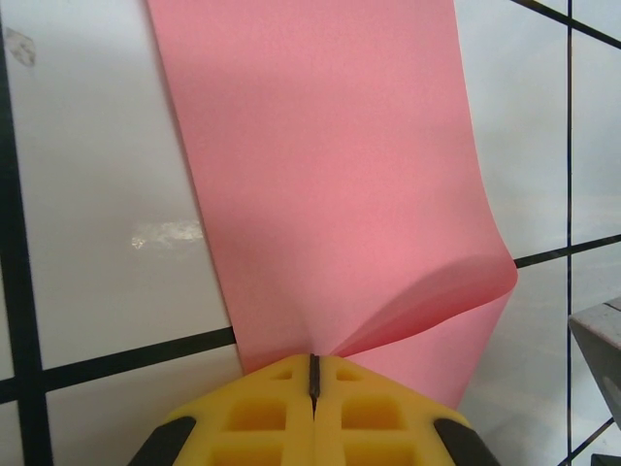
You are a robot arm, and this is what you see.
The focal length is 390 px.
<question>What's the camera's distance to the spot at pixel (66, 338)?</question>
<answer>6.8 centimetres.</answer>
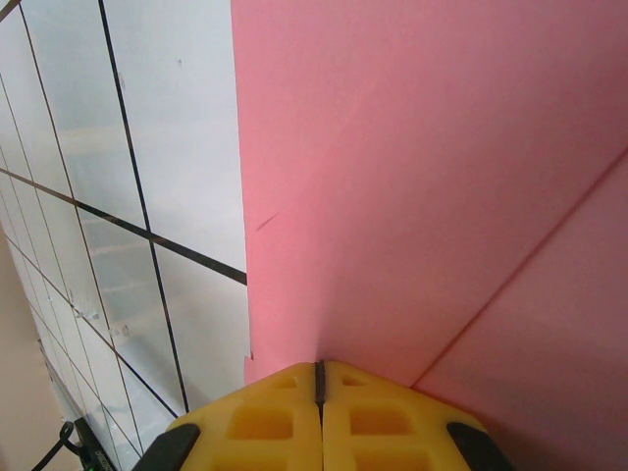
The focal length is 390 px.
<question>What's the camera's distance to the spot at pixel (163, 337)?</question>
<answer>17.4 centimetres.</answer>
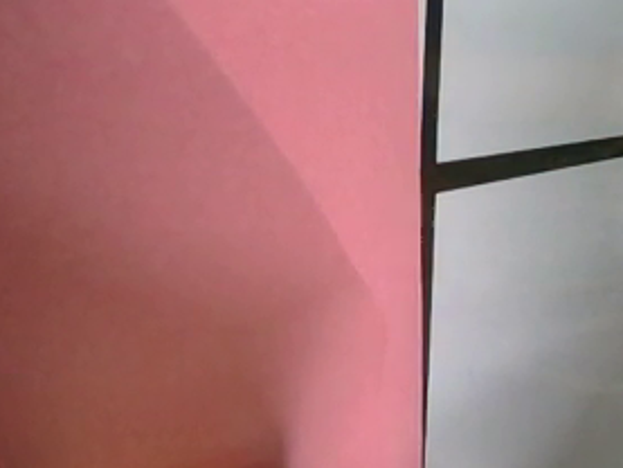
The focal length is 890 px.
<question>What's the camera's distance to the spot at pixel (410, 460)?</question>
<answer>12.1 centimetres.</answer>
